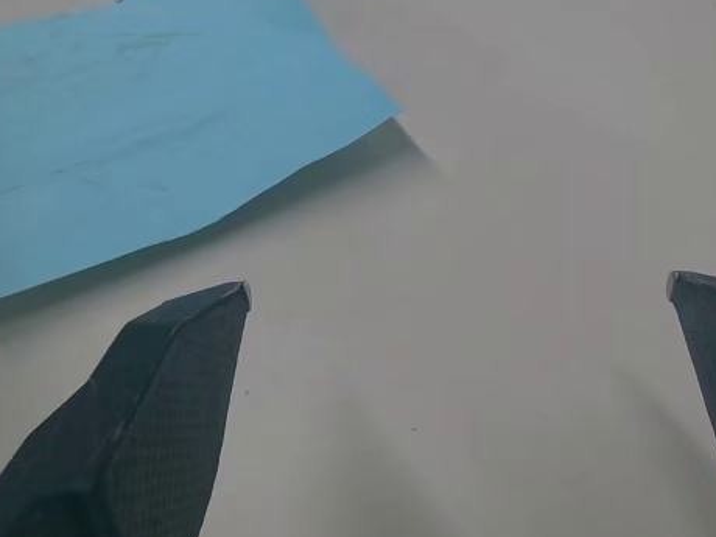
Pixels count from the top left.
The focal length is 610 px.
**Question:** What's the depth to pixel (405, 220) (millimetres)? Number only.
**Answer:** 187

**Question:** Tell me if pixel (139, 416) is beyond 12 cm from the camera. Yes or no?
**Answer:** No

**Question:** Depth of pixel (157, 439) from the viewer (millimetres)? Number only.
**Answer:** 69

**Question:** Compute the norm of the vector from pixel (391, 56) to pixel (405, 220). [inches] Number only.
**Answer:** 3.0

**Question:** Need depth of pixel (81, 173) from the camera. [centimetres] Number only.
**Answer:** 19.9

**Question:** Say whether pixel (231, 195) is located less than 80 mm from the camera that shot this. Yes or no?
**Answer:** No

